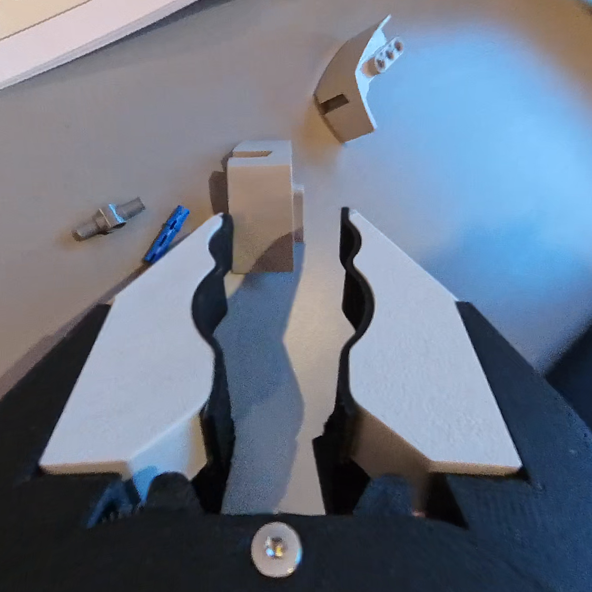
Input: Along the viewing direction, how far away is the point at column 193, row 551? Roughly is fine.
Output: Approximately 5 cm
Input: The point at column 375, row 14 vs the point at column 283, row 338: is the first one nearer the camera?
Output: No
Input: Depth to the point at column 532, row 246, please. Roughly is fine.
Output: Approximately 22 cm
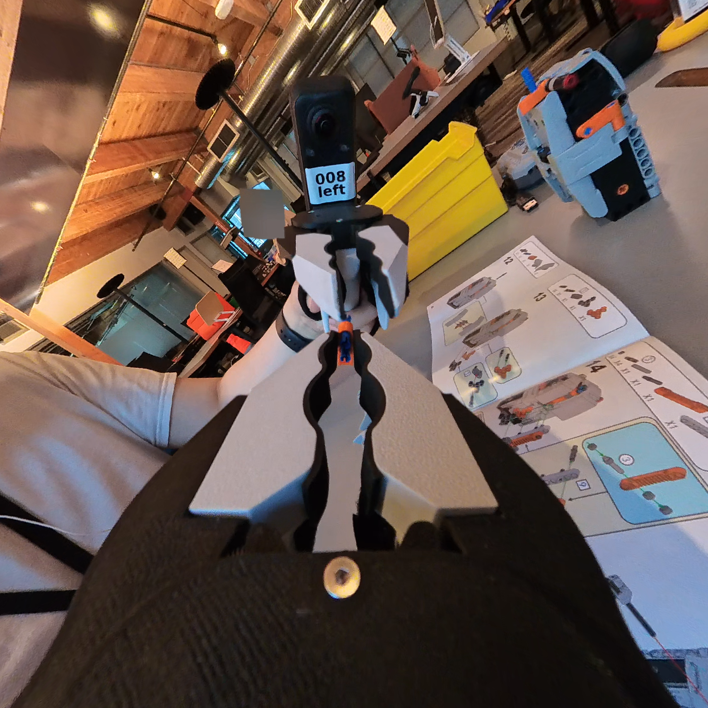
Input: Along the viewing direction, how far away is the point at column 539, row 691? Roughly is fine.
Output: Approximately 4 cm
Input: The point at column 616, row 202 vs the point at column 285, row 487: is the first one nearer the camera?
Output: No
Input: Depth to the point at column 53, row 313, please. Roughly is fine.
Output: Approximately 460 cm
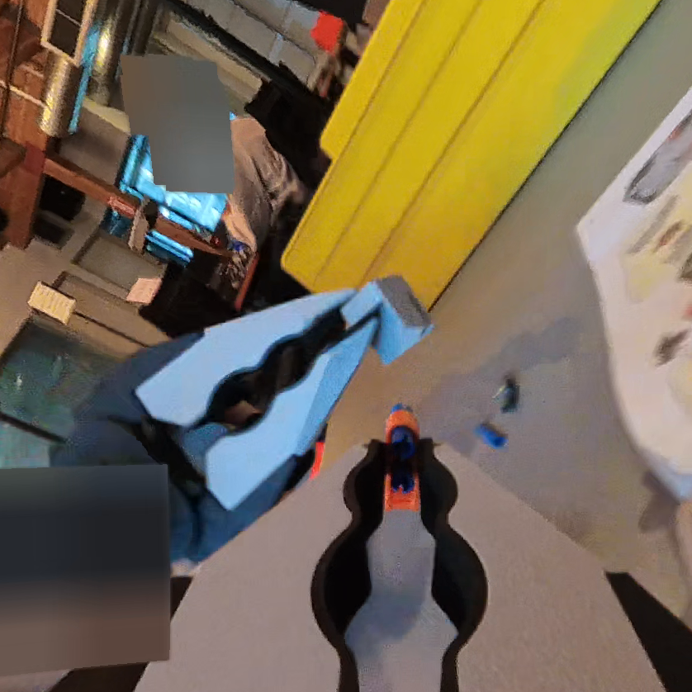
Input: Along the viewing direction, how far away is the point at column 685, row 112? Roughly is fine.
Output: Approximately 28 cm
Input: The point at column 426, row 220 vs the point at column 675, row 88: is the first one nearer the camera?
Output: No
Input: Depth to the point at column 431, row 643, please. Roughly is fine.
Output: Approximately 25 cm
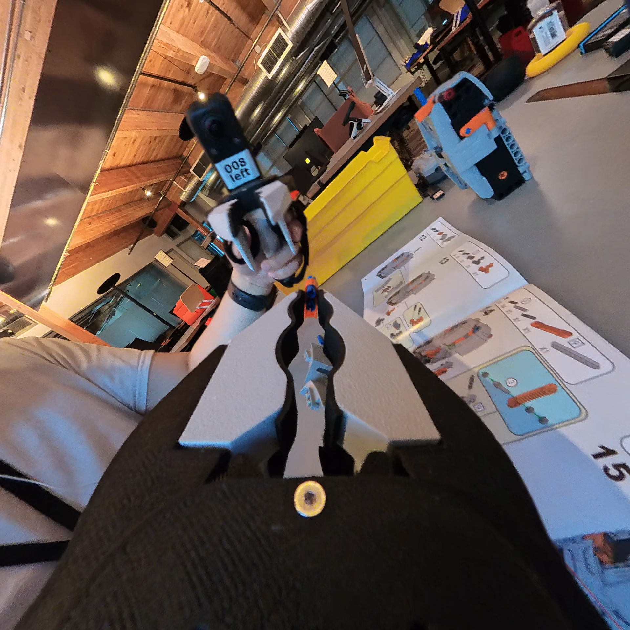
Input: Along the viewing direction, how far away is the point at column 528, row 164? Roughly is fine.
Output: Approximately 24 cm
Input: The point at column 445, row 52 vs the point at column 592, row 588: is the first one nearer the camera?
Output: No
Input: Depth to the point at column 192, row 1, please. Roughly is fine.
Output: Approximately 362 cm
